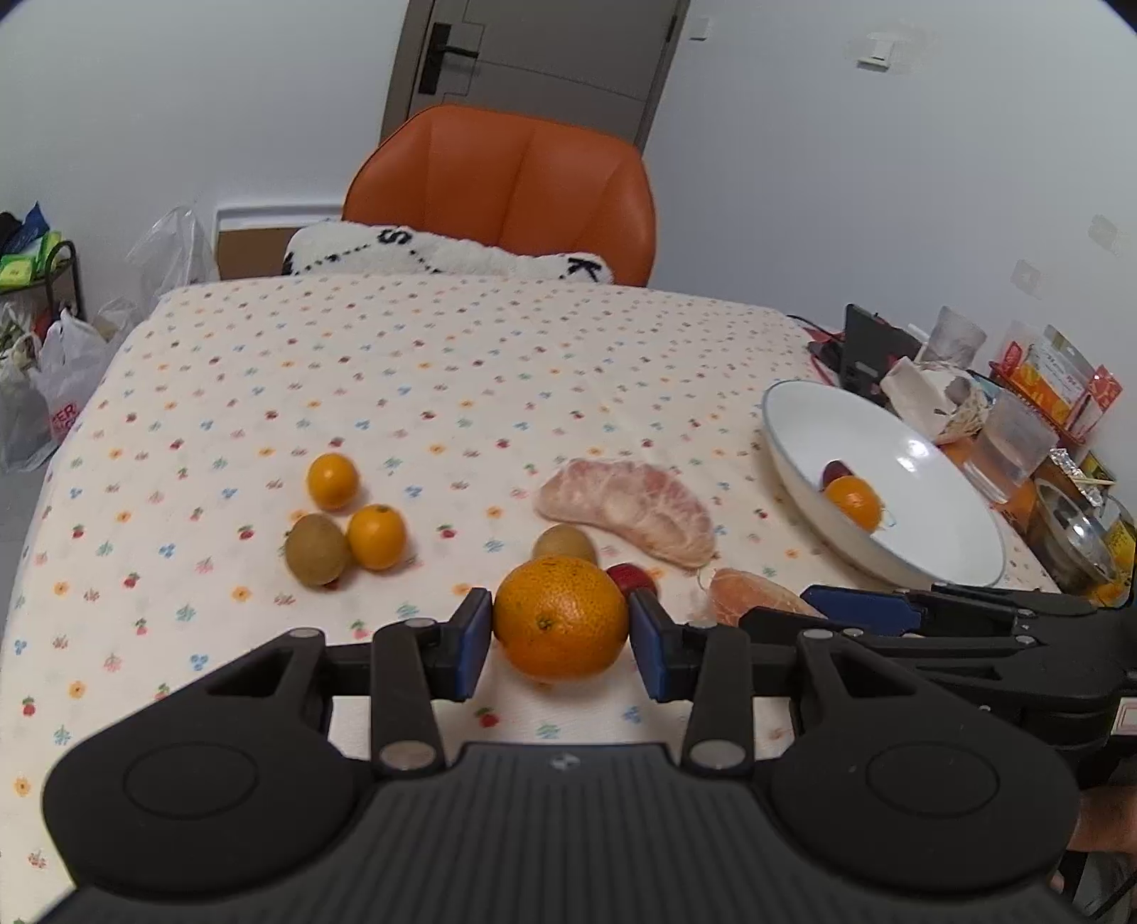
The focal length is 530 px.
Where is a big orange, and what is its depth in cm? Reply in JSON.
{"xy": [558, 610], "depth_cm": 14.2}
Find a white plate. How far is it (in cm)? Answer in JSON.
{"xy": [937, 531], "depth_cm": 31.9}
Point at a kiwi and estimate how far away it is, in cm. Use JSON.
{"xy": [318, 553], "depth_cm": 17.9}
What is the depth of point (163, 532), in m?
0.181
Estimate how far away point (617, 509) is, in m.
0.251
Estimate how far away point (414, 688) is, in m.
0.078
